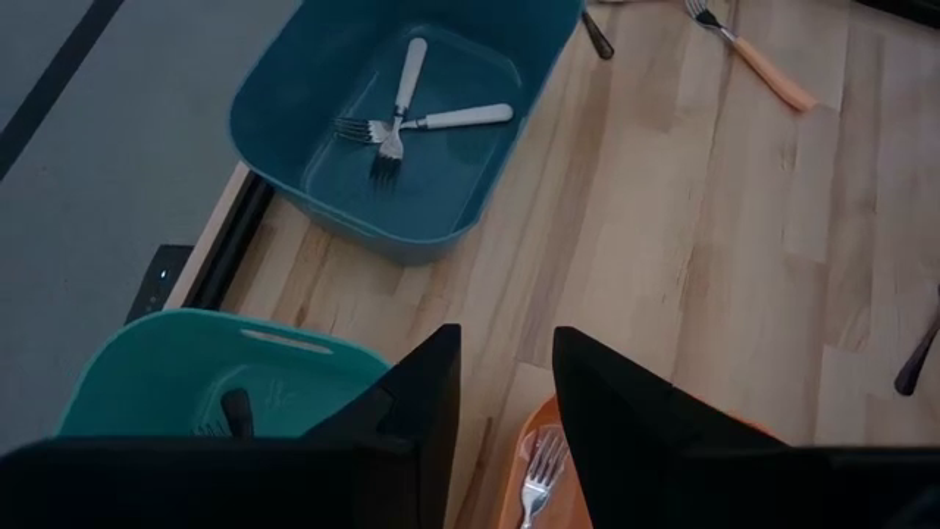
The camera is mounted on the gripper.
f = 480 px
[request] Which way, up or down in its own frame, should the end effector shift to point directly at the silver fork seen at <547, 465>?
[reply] down
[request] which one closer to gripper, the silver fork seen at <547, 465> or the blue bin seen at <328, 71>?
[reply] silver fork
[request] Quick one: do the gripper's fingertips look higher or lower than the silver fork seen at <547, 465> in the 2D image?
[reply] Higher
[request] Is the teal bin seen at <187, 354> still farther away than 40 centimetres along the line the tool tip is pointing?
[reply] Nope
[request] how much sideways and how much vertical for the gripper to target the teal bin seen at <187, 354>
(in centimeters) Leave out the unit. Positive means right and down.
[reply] [-20.4, +10.7]
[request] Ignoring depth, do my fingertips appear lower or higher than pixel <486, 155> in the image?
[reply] Lower
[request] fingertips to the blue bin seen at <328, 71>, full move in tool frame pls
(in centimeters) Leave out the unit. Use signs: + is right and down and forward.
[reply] [-14.2, -7.8, +36.3]
